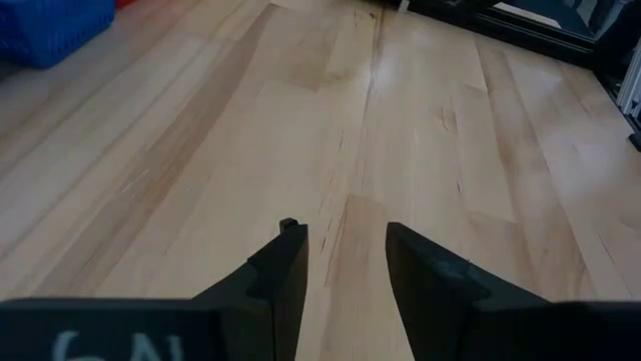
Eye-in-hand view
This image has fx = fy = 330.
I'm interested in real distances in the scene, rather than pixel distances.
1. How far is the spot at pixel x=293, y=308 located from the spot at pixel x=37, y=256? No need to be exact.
Around 152 millimeters
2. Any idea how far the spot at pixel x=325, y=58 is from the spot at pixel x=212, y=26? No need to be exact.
Around 123 millimeters
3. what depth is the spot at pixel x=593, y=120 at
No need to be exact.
Around 400 millimeters
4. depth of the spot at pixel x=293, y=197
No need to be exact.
Around 219 millimeters
